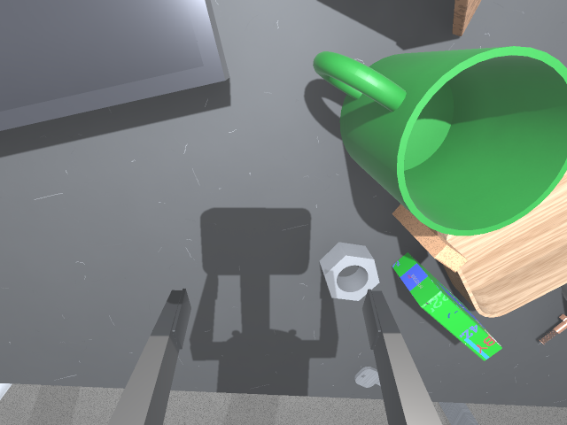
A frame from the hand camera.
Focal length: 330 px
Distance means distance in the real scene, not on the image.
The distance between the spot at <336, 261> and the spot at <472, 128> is 125 millimeters.
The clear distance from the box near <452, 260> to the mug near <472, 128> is 24 millimeters.
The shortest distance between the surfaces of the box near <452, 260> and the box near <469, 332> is 24 millimeters.
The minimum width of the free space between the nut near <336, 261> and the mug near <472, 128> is 59 millimeters.
